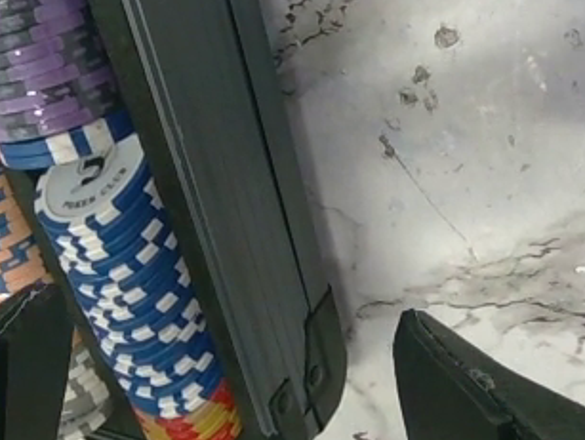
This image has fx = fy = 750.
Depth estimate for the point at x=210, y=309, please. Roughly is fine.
19 centimetres.

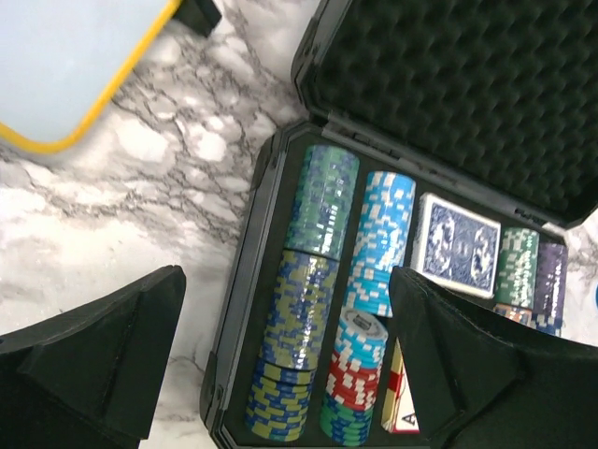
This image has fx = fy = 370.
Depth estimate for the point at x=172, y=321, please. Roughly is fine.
13 centimetres.

